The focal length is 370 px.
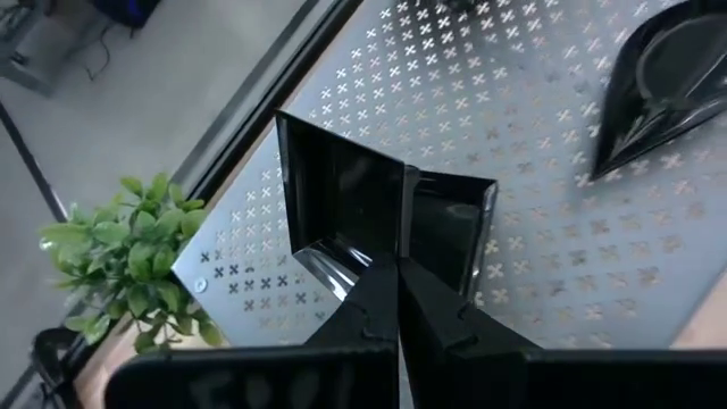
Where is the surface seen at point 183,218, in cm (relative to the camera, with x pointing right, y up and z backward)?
(-15.1, -0.9, -30.2)

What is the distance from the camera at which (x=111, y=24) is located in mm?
2156

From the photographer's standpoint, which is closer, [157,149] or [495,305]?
[495,305]

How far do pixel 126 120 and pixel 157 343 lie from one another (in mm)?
1922

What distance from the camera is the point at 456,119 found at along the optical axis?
0.197m

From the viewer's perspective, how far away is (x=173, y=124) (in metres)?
1.712

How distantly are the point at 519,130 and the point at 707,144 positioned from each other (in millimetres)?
74

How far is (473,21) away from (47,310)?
2217 millimetres

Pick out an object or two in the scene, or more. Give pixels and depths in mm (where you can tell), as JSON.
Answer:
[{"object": "glossy black square plate", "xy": [342, 216]}, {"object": "teardrop plate", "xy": [665, 80], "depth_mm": 151}, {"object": "small green potted plant", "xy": [131, 256], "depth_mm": 275}]

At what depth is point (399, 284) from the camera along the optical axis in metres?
0.088

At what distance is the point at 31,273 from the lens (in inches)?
71.24

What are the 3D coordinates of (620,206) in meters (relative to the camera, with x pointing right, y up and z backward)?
(0.109, 0.001, -0.157)

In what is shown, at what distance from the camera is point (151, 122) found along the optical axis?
177.7cm

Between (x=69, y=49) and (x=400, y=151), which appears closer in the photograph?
(x=400, y=151)

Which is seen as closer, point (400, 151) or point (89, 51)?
point (400, 151)

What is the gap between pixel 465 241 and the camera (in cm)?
16.0

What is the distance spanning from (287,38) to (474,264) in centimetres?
167.6

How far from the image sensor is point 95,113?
1970mm
